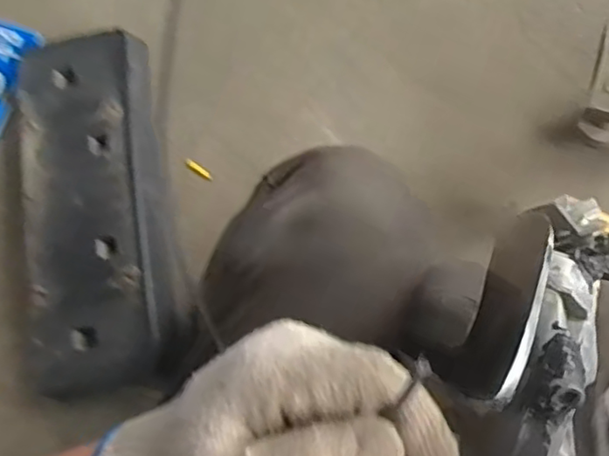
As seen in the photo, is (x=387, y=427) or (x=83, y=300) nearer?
(x=387, y=427)

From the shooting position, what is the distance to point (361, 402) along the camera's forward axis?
0.711ft

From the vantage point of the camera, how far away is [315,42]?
0.849 meters

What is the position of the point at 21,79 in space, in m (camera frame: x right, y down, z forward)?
(-0.377, -0.200, 0.927)

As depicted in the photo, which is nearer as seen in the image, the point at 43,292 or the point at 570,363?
the point at 570,363

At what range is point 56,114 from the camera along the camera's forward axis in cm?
89.6

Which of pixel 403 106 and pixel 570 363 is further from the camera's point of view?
pixel 403 106

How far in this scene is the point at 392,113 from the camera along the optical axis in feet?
2.959

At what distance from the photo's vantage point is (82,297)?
808 millimetres

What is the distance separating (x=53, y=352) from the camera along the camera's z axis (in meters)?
0.828

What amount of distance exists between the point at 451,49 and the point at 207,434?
758 millimetres

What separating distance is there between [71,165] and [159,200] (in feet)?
0.407

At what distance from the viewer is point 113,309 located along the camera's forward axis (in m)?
0.802

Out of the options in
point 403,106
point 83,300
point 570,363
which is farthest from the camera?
point 403,106

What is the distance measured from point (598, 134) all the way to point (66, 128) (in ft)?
2.286

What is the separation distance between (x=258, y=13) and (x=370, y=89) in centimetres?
18.0

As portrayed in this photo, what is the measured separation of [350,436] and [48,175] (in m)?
0.764

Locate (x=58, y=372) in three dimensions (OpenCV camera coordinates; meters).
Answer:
(-0.296, 0.179, 0.815)

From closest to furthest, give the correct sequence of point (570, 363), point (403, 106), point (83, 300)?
point (570, 363), point (83, 300), point (403, 106)

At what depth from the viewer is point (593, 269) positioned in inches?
11.39

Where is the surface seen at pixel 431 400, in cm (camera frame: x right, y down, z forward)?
(4.5, 6.2, 21.6)

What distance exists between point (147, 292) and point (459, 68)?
0.521m

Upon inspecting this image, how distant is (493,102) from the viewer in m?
0.888
